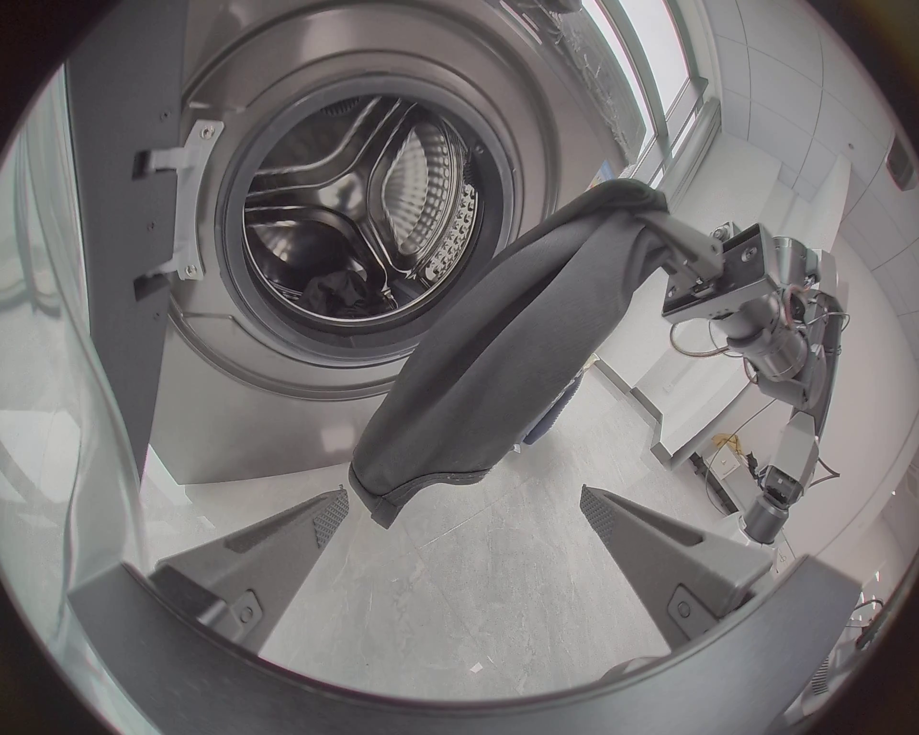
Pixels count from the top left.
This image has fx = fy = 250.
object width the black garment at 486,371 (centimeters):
7.1
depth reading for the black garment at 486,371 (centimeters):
12.0
